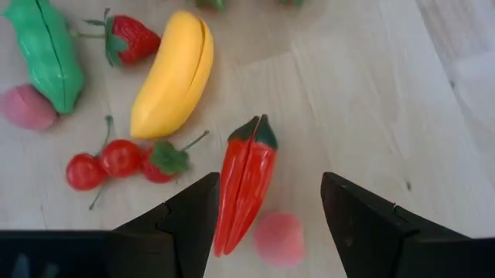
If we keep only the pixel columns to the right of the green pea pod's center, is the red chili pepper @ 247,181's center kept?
yes

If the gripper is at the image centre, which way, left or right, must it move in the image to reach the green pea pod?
left

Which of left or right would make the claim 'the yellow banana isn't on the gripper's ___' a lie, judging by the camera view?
left

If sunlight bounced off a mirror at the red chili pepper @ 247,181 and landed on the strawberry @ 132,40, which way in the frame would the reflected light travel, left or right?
left

